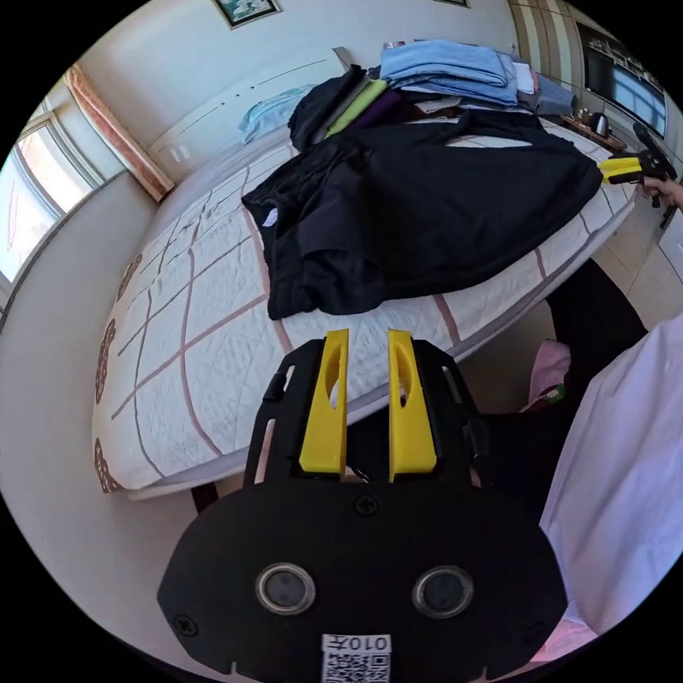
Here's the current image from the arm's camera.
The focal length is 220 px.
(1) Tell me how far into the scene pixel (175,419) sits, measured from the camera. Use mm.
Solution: around 323 millimetres
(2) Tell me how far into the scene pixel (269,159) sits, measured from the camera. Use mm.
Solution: around 734 millimetres
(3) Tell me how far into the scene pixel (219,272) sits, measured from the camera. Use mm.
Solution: around 436 millimetres
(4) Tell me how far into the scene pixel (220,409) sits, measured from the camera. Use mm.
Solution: around 307 millimetres
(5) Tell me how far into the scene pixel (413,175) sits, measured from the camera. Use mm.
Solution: around 328 millimetres
